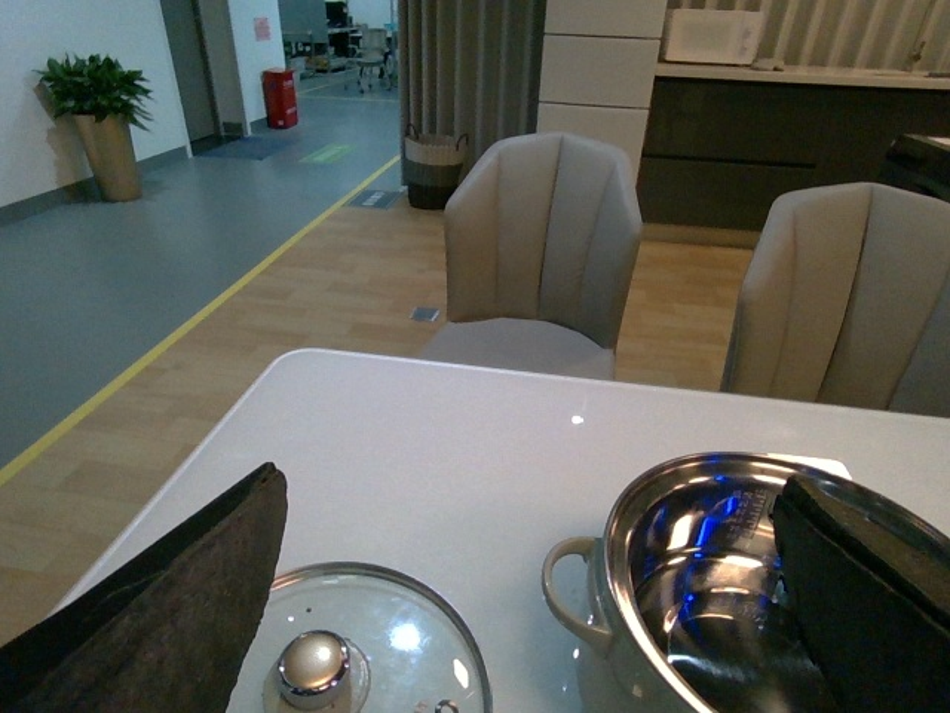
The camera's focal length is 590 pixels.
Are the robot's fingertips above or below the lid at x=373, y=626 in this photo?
above
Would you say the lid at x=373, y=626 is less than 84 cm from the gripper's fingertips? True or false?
true
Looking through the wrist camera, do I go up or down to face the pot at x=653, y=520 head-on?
down
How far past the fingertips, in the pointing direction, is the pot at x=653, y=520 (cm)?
22.6 cm
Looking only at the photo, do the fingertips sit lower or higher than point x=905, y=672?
higher
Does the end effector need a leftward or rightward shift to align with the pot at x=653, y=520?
right
